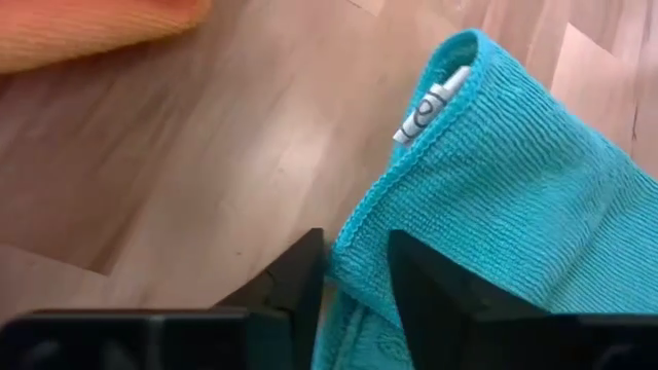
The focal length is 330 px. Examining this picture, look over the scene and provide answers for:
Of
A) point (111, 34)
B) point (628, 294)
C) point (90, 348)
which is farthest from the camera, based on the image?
point (628, 294)

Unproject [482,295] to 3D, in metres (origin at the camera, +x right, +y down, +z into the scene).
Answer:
(0.029, 0.021, 0.064)

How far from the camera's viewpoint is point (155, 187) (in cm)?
9.8

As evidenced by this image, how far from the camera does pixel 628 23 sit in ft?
0.578

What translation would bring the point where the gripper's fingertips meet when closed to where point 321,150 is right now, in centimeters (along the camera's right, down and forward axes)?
(-1.4, -3.2, 0.6)

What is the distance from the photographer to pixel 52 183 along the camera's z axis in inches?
3.53

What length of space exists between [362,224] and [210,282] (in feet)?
0.161

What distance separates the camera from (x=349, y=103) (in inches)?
4.73

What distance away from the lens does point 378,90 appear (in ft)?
0.409

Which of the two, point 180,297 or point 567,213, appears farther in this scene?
point 567,213

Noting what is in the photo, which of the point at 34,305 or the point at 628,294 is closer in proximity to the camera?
the point at 34,305

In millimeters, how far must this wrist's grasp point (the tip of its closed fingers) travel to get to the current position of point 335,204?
17

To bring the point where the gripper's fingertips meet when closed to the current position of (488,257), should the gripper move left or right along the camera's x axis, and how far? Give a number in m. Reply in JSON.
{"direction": "right", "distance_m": 0.043}

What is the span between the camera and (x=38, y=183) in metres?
0.089

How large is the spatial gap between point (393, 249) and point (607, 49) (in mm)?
169

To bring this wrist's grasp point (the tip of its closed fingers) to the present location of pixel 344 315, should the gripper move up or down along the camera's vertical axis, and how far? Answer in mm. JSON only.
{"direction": "down", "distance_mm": 21}

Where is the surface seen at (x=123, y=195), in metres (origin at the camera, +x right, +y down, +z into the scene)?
(-0.059, 0.002, 0.095)

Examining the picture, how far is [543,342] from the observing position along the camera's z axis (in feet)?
0.134

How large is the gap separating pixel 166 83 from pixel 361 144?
6.6 centimetres

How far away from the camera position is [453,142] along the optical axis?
0.327 feet

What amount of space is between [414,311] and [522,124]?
0.068 metres

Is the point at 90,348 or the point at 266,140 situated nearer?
the point at 90,348

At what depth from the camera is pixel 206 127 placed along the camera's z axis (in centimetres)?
10.4

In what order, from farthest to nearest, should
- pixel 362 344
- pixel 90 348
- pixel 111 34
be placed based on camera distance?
1. pixel 362 344
2. pixel 111 34
3. pixel 90 348

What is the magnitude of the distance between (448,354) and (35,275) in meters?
0.103

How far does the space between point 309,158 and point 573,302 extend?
11.6 cm

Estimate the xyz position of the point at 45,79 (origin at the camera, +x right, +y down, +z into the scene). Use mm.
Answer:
(-79, -30, 91)
